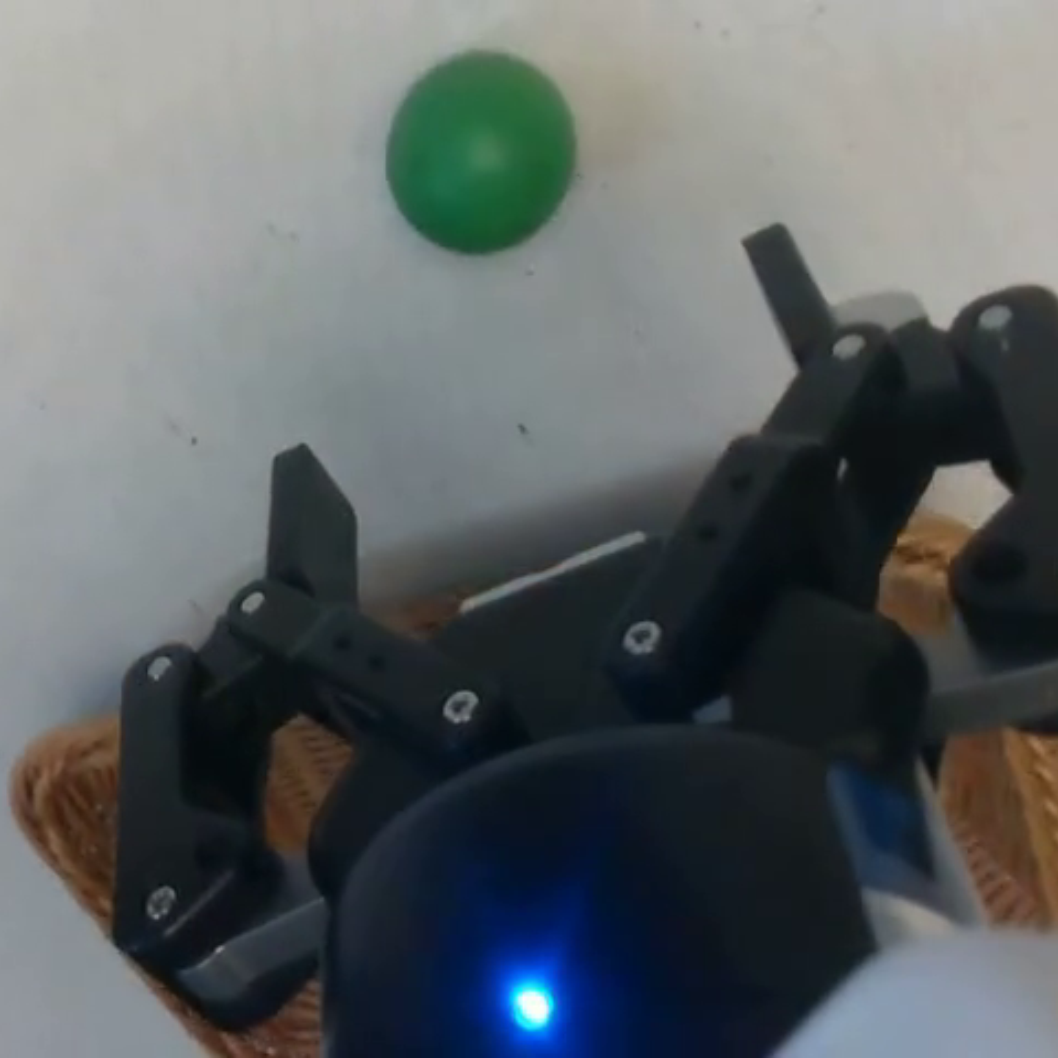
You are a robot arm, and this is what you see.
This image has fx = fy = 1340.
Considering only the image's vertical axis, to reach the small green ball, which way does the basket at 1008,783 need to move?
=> Up
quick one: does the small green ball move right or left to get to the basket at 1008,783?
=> Right
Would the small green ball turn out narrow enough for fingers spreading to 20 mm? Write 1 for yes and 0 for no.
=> 0
